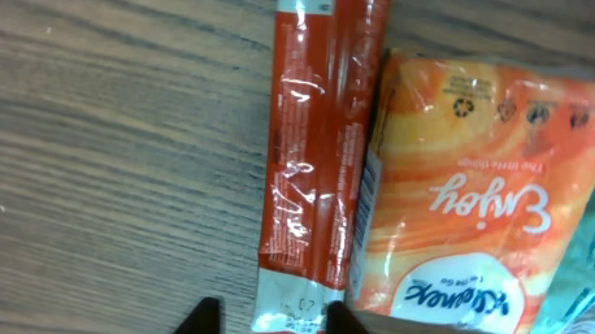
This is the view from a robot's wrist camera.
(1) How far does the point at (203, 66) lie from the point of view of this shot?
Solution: 12.5 cm
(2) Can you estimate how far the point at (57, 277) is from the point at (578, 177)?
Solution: 17.8 cm
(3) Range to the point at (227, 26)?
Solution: 11.9 cm
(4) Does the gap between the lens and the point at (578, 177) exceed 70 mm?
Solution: yep
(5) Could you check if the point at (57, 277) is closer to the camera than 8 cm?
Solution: nope
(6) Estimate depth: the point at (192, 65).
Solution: 12.5 cm
